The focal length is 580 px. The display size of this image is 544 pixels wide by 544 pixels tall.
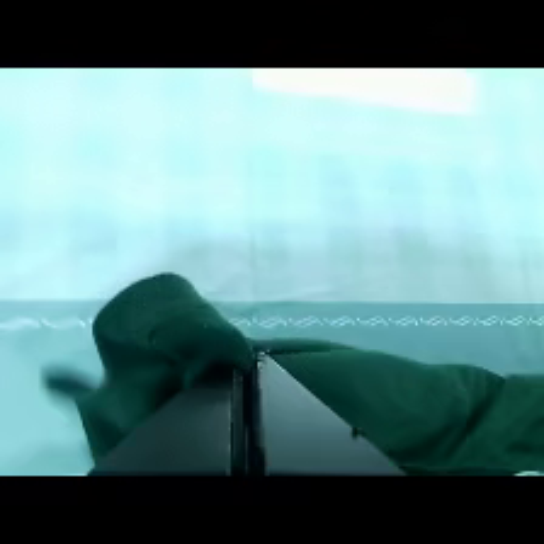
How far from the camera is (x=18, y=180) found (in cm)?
47.6

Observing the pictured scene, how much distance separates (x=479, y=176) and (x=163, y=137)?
1.162 ft

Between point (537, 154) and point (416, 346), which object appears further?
point (537, 154)

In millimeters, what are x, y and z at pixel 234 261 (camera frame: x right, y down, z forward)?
(-17, -18, 521)

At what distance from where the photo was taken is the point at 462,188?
2.090 feet

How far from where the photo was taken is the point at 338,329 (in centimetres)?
53.7

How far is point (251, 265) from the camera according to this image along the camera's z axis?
1.722 feet

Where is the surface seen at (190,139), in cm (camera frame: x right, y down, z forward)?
(-5.8, -13.2, 54.2)

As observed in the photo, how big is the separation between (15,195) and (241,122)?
0.722 ft

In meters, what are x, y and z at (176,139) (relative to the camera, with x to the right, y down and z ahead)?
(-0.071, -0.131, 0.537)

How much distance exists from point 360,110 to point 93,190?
0.30 meters

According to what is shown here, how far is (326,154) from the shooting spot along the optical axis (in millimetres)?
589

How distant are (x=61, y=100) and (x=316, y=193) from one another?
24.8 cm

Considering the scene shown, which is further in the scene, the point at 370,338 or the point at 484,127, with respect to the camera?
the point at 484,127

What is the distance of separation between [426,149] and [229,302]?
0.964ft

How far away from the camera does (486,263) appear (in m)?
0.62

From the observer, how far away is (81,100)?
0.51 meters

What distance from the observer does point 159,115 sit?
537 millimetres

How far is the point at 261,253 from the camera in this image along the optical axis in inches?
20.94

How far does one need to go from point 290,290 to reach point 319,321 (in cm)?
3.9

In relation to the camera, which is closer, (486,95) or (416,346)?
(416,346)
